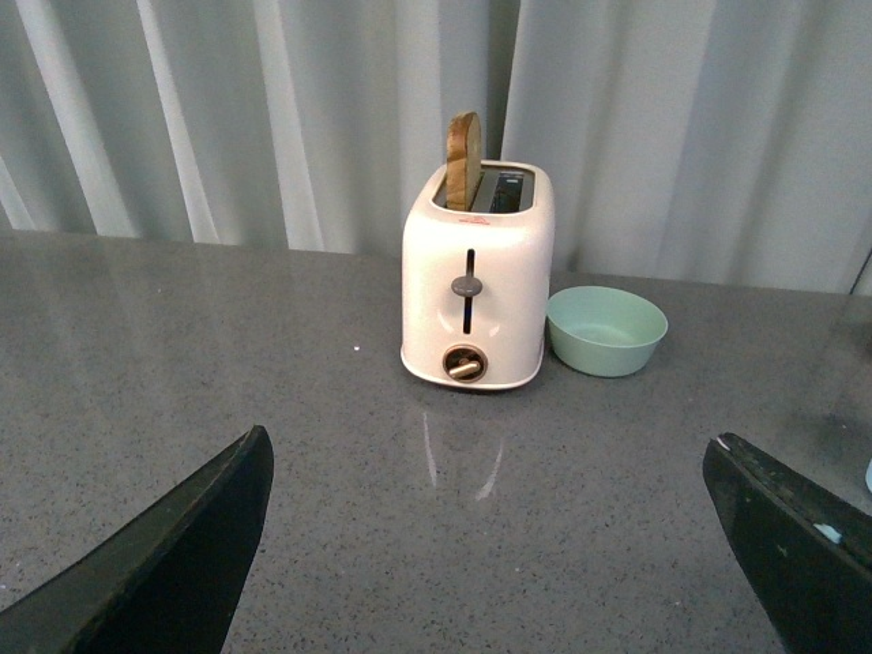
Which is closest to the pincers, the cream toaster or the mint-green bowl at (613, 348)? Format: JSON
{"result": "cream toaster"}
